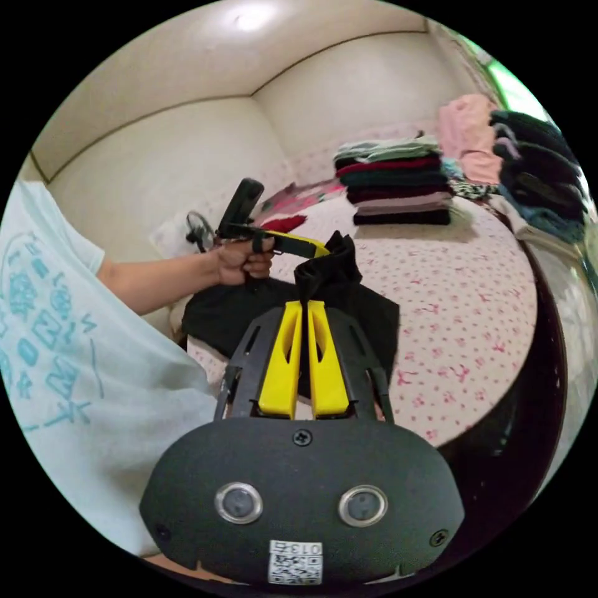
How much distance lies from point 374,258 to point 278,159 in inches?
127.37

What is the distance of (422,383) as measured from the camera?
0.22 m

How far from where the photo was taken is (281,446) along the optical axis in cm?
4.1

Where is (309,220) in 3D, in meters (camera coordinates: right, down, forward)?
(0.056, -0.485, 0.959)

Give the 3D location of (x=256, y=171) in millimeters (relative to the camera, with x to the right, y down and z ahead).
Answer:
(-706, -2124, 2309)

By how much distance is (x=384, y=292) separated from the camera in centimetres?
37.7

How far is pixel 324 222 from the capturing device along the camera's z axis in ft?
2.77

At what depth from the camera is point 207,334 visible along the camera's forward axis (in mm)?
518

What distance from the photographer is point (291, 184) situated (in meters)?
2.85

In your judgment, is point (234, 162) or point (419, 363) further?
point (234, 162)

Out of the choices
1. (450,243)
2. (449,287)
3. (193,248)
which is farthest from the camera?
(193,248)

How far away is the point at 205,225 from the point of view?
5.394 feet

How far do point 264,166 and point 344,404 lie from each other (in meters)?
3.35

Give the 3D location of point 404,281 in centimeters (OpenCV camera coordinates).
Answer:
(25.2, -5.0, 37.3)

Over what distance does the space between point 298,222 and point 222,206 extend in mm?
1785

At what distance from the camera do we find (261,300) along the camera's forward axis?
0.53 m

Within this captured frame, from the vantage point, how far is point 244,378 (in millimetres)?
68

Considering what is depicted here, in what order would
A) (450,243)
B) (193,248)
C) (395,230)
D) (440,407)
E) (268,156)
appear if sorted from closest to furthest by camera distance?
(440,407), (450,243), (395,230), (193,248), (268,156)

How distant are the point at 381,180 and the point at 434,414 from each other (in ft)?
2.10

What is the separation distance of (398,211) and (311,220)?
0.52 meters

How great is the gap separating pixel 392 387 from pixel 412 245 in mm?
426

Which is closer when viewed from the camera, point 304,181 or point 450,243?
point 450,243

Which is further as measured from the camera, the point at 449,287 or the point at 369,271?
the point at 369,271
